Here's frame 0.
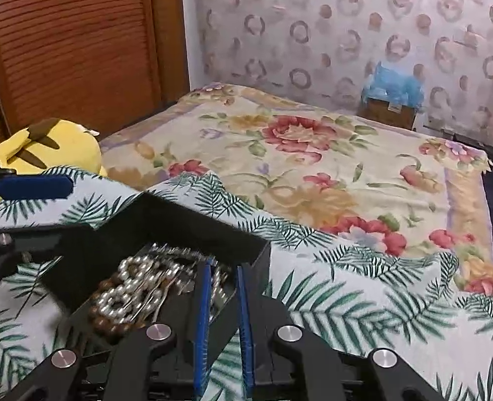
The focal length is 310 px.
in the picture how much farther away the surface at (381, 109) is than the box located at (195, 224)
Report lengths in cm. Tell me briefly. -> by 131.3 cm
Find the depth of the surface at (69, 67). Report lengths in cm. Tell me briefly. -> 84.1 cm or so.
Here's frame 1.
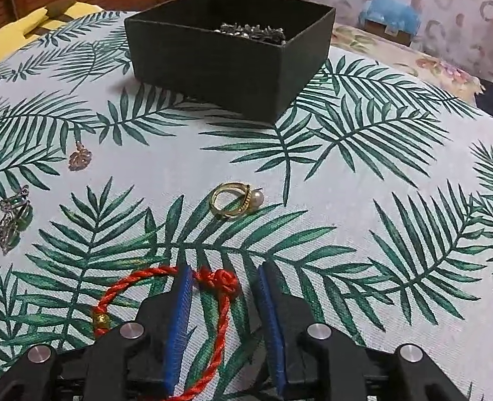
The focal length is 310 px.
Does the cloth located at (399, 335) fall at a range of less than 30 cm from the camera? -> Yes
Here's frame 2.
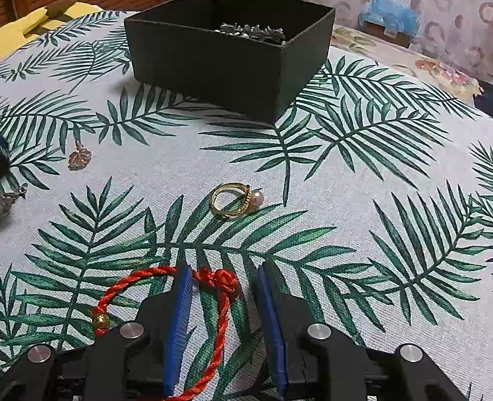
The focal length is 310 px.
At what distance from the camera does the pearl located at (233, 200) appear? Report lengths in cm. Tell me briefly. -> Estimated at 15.7 cm.
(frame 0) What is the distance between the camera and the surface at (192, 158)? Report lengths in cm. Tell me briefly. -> Approximately 95.5 cm.
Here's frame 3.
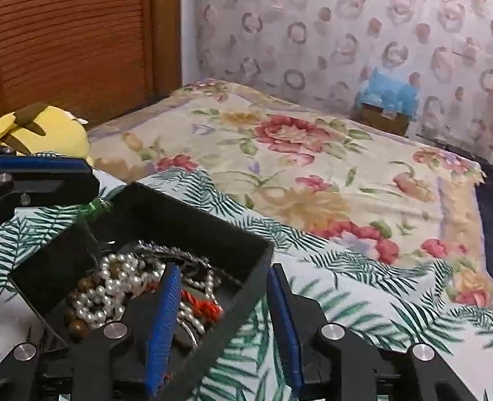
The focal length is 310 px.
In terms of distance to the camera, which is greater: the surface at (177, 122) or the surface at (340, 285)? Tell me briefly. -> The surface at (177, 122), I'd say.
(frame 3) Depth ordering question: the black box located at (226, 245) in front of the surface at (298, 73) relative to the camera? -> Yes
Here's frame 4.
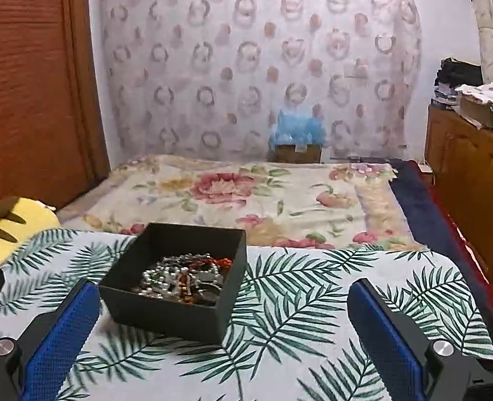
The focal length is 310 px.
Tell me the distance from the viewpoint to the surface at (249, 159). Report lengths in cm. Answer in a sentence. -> It's 224.3 cm away.
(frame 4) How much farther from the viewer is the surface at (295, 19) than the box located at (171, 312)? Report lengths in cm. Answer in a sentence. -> That's about 151.4 cm.
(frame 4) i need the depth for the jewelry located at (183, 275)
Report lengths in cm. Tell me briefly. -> 34.0 cm from the camera.
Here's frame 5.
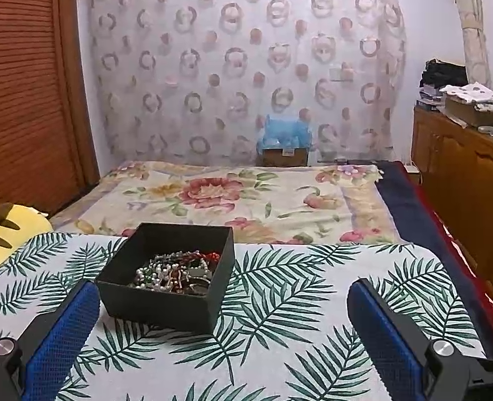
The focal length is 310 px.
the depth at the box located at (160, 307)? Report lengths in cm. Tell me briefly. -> Approximately 28.4 cm.
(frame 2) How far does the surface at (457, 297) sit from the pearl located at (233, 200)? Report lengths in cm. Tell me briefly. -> Looks like 13.0 cm.
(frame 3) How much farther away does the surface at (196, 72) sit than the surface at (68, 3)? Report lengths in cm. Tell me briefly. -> Roughly 147.0 cm farther from the camera.
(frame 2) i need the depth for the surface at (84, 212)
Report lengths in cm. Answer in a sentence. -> It's roughly 14.6 cm from the lens.
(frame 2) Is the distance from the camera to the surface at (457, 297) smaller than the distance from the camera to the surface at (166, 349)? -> No
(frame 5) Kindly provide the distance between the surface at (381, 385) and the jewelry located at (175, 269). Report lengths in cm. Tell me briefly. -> Close to 26.6 cm.
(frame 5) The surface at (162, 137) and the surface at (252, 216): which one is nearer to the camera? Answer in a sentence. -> I'd say the surface at (252, 216).
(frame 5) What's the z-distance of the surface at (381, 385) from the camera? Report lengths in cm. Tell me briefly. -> Maybe 21.9 cm.
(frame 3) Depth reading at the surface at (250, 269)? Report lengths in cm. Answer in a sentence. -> I'd say 20.3 cm.
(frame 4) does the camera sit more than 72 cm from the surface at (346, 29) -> Yes
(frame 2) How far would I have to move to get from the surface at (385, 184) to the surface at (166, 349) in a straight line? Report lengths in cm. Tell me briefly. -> 15.1 cm or so.
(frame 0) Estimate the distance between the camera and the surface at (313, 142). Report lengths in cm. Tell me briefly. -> Depth: 104.7 cm.
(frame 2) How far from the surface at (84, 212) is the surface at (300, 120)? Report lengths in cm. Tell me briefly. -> Close to 14.9 cm.
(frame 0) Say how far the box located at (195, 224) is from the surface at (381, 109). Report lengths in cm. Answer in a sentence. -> That's roughly 163.0 cm.
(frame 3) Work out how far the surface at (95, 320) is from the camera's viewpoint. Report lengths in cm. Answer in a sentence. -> I'd say 18.0 cm.
